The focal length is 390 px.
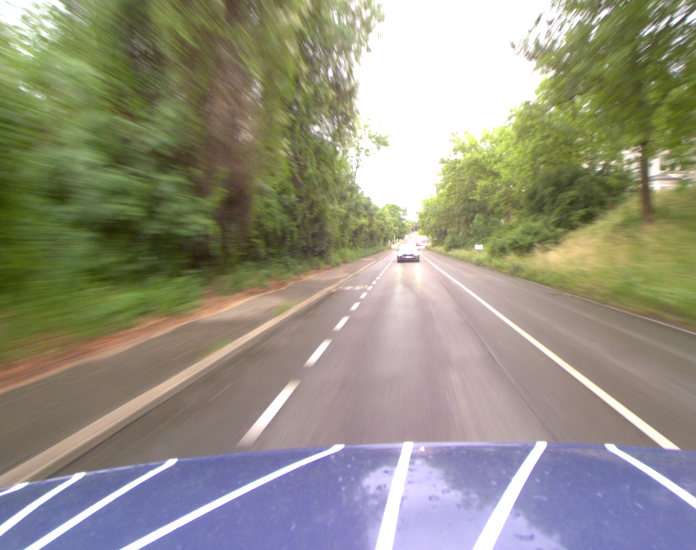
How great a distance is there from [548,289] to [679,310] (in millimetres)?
6568

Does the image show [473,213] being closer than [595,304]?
No

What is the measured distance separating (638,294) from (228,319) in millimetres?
9530

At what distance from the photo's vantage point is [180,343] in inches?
270

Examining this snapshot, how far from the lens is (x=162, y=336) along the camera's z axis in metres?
7.29

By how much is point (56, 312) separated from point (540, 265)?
1577 centimetres

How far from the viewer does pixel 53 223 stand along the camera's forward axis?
7814mm

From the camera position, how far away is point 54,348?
233 inches

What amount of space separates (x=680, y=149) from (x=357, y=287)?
35.3 ft

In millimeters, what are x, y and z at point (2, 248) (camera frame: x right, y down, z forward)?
(-4908, -429, 6605)

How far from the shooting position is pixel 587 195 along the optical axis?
20.0 meters

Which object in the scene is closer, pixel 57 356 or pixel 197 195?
pixel 57 356

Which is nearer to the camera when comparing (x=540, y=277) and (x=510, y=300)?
(x=510, y=300)

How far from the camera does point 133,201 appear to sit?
26.3 feet

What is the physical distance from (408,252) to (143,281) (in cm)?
2310

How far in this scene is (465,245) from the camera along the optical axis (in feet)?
146

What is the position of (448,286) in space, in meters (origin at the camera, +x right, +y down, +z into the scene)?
(3.80, 0.41, 14.11)

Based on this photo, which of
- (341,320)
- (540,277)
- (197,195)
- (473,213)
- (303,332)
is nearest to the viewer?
(303,332)

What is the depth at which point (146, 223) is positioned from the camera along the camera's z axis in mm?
9227

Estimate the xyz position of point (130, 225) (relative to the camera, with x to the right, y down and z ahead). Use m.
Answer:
(-3.71, -0.90, 7.59)

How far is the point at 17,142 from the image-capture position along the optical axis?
5459 millimetres

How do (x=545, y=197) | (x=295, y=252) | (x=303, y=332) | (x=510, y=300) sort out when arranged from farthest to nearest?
(x=545, y=197)
(x=295, y=252)
(x=510, y=300)
(x=303, y=332)

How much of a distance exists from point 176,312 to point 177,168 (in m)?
3.38
